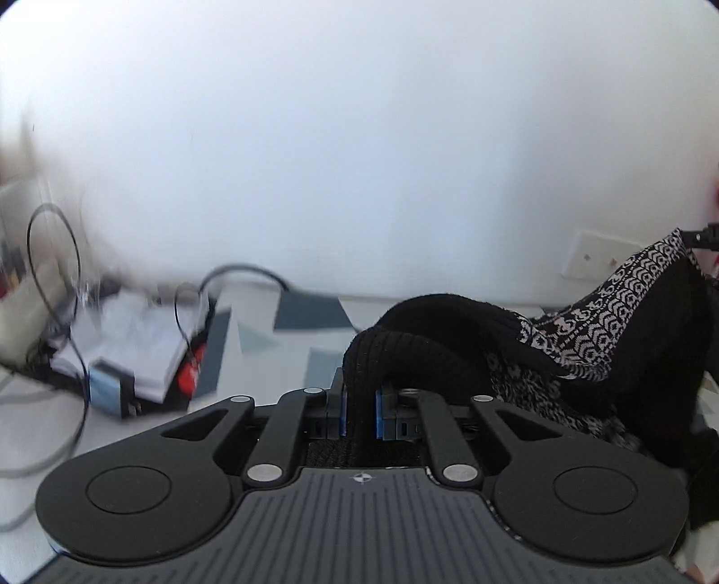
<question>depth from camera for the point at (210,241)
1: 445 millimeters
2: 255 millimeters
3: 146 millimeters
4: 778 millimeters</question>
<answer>1</answer>
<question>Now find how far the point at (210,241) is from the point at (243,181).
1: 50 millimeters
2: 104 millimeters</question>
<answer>2</answer>
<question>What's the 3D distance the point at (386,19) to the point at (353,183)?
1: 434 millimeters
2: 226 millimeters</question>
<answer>2</answer>
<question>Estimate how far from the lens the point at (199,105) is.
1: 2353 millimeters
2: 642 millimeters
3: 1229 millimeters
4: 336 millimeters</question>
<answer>4</answer>
